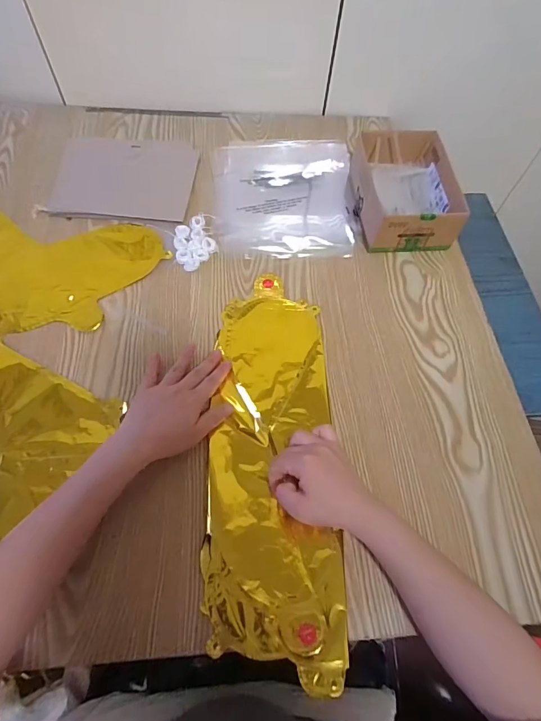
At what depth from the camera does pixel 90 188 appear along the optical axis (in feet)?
2.02

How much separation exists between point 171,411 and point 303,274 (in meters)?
0.27

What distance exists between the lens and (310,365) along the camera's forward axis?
1.619 ft

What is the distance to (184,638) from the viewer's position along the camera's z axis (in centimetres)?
36.0

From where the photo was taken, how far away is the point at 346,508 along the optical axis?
1.245 ft

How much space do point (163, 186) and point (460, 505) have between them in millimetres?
598

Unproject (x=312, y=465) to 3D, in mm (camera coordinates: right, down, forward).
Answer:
(41, 101, 383)

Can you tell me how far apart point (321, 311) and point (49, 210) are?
43.2 cm

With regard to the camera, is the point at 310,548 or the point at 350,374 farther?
the point at 350,374

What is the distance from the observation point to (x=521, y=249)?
1.35 meters

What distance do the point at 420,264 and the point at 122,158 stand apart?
0.50 m

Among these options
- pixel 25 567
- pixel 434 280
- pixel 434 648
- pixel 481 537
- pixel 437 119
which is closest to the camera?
pixel 25 567

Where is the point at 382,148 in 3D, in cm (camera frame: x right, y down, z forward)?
(17.4, -32.9, 62.1)

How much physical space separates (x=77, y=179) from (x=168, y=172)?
14.2 centimetres

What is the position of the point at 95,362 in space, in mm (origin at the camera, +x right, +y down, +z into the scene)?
(-212, 2, 486)

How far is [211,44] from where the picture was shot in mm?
667

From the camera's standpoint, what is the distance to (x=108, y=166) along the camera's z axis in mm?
638

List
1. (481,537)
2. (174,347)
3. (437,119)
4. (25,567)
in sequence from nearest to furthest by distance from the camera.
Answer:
1. (25,567)
2. (481,537)
3. (174,347)
4. (437,119)

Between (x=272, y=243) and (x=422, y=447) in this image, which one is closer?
(x=422, y=447)

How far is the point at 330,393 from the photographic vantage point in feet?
1.58

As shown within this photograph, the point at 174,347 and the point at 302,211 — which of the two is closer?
the point at 174,347

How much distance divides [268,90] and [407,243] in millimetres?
407

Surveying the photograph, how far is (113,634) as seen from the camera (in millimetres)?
358
